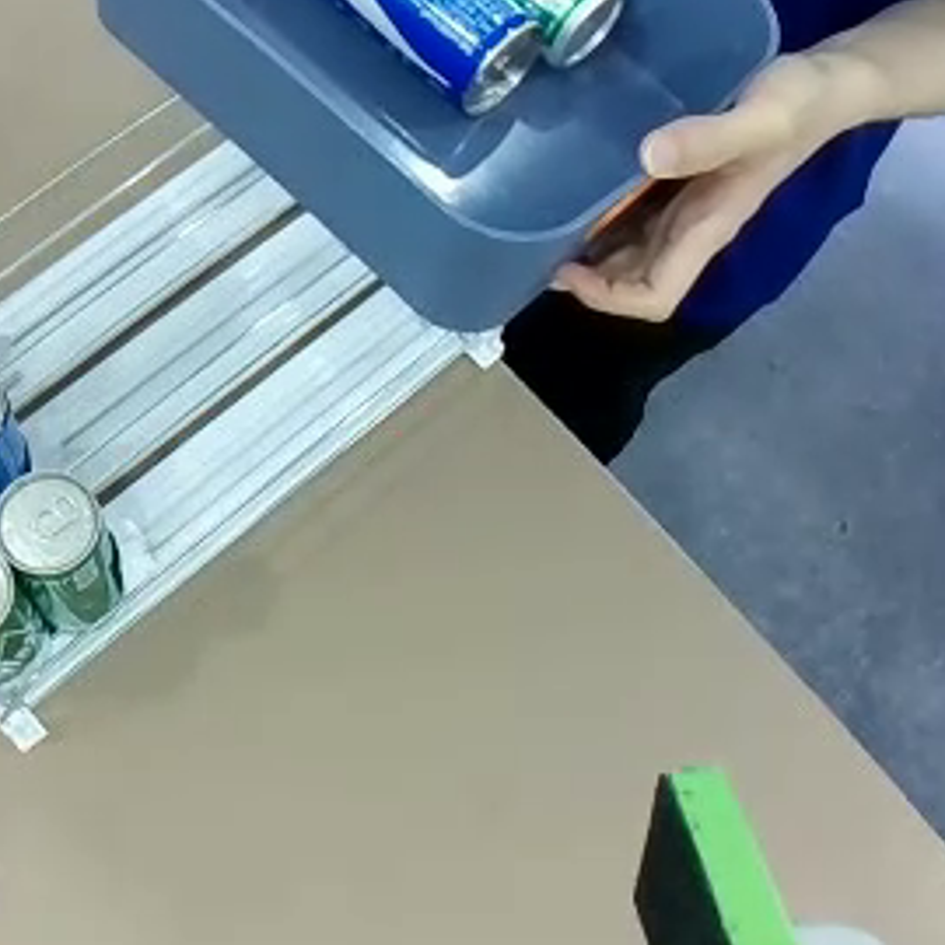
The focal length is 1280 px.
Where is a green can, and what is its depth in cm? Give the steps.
Location: (54, 533)
Edges: (22, 574), (104, 521)
Size in pixels = √((104 − 22)² + (574 − 521)²) = 98 px
True size ≈ 4.6 cm
Distance = focal length × true size ÷ size in pixels = 1280 × 4.6 ÷ 98 = 60.1 cm
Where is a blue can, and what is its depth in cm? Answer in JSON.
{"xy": [442, 15], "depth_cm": 53.5}
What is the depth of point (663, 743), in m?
0.703
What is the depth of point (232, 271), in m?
0.799
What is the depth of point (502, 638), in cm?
72.2
